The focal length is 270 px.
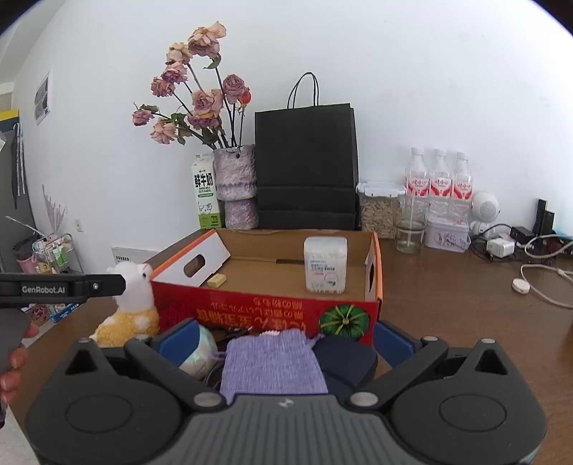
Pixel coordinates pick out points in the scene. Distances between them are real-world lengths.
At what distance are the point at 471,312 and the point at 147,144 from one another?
1.12 metres

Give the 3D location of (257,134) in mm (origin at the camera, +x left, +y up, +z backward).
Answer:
(75, 313, -620)

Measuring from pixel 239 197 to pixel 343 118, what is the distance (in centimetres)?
34.1

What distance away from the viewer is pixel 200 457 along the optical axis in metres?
0.04

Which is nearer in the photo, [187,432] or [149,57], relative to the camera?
[187,432]

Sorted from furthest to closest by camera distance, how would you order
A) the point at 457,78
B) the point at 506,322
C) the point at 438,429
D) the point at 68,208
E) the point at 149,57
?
the point at 68,208
the point at 149,57
the point at 457,78
the point at 506,322
the point at 438,429

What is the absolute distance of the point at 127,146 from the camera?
906 mm

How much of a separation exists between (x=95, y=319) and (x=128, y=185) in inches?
32.47

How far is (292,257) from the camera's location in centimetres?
53.2

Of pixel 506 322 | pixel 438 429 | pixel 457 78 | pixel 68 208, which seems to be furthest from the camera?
pixel 68 208

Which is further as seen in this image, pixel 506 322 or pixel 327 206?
pixel 327 206

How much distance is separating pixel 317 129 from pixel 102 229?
49.14 inches

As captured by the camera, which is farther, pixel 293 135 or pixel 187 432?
pixel 293 135

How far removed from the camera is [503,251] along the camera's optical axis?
459 mm

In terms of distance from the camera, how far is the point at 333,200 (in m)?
0.61

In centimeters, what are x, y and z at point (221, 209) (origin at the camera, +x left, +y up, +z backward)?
(20.0, 14.9, -78.5)

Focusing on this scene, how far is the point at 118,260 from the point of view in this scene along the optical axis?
4.041ft

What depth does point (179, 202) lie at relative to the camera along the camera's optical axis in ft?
3.04

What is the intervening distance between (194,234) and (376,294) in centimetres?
62.3

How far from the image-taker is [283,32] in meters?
0.55

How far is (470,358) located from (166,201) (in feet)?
3.46

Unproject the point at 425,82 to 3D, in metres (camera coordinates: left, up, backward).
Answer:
(-0.352, 0.449, -0.501)

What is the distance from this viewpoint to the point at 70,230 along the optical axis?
1359 millimetres
